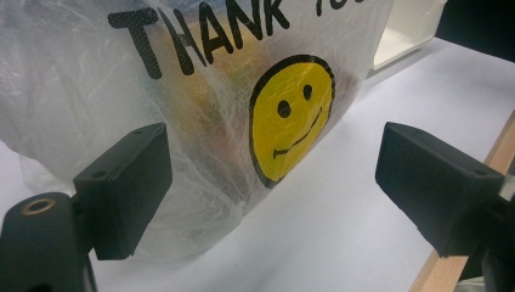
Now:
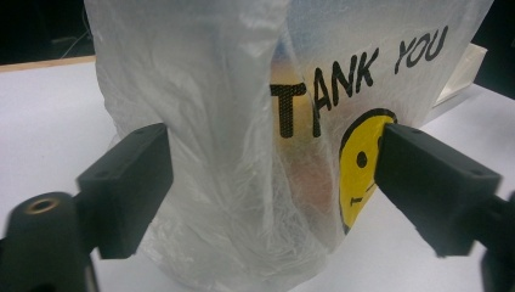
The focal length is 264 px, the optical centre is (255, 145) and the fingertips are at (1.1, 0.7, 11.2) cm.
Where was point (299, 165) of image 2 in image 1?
[182, 110]
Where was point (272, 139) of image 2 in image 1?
[141, 81]
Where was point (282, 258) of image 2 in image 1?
[187, 213]
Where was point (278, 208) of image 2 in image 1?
[175, 159]
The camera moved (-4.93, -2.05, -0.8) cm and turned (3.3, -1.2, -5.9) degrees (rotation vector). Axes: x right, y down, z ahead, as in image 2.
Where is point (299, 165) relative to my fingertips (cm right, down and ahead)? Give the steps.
Match in image 1: (182, 110)
Lens distortion: small
Without the rotation = (182, 110) rotated by (-3.3, 1.2, 5.9) degrees = (192, 119)
Disparity in x = 192 − 299 = -107 px
Pixels from centre = 192 − 255 = -63 px
Depth = (focal length × move right − pixels from centre × move ahead) ÷ disparity = (264 × (-4.93) − (-63) × (-0.8)) ÷ (-107) = (-1301.52 − 50.4) ÷ (-107) = -1351.92 ÷ (-107) = 12.6 cm
Right of the camera = (x − centre x) × depth ÷ focal length = (299 − 255) × 12.6 ÷ 264 = 2.1 cm
Down from the camera = (y − centre y) × depth ÷ focal length = (165 − 145) × 12.6 ÷ 264 = 1.0 cm
Offset = (right, down, depth) − fingertips = (2.1, 1.0, 12.6) − (1.1, 0.7, 11.2) = (1.0, 0.3, 1.4) cm
Would the fingertips close on that exact spot? maybe
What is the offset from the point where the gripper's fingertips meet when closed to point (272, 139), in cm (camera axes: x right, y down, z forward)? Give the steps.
Match in image 1: (141, 81)
Lens distortion: small
Without the rotation = (141, 81) rotated by (-3.3, 1.2, 5.9) degrees = (155, 87)
Disparity in x = 155 − 272 = -117 px
Pixels from centre = 155 − 255 = -100 px
Depth = (focal length × move right − pixels from centre × move ahead) ÷ disparity = (264 × (-4.93) − (-100) × (-0.8)) ÷ (-117) = (-1301.52 − 80) ÷ (-117) = -1381.52 ÷ (-117) = 11.8 cm
Right of the camera = (x − centre x) × depth ÷ focal length = (272 − 255) × 11.8 ÷ 264 = 0.8 cm
Down from the camera = (y − centre y) × depth ÷ focal length = (139 − 145) × 11.8 ÷ 264 = -0.3 cm
Offset = (right, down, depth) − fingertips = (0.8, -0.3, 11.8) − (1.1, 0.7, 11.2) = (-0.3, -1.0, 0.6) cm
Would the fingertips close on that exact spot? maybe
